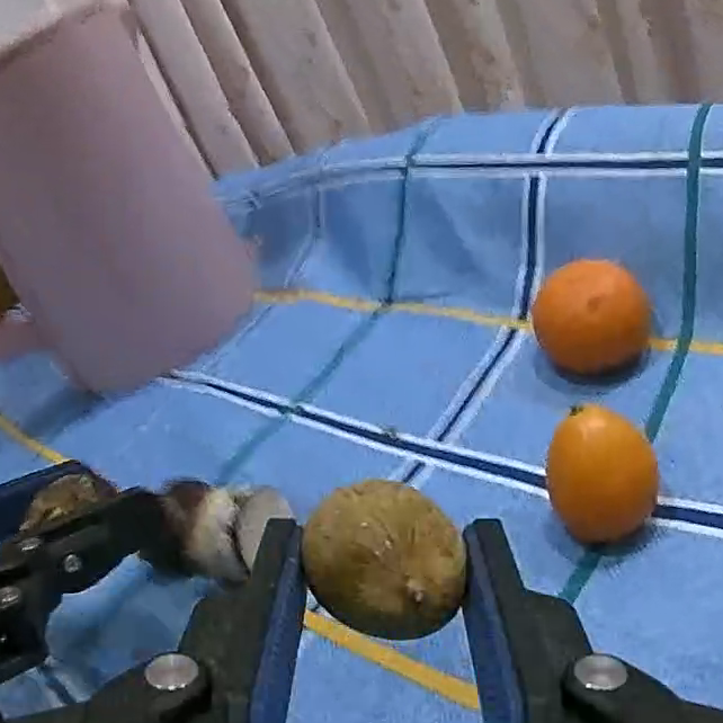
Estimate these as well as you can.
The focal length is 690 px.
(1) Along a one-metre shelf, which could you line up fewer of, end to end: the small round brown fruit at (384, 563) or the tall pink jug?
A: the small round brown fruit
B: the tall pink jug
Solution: B: the tall pink jug
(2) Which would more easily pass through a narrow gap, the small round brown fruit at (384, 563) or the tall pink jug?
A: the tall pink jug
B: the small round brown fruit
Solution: B: the small round brown fruit
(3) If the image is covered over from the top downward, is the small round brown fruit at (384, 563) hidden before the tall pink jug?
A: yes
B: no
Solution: B: no
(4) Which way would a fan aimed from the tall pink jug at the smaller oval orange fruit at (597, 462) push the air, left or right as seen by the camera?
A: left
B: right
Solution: B: right
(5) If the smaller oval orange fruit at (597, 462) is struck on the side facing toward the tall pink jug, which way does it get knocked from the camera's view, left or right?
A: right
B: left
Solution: A: right
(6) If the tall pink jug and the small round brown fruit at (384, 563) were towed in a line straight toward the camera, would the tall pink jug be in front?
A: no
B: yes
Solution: A: no
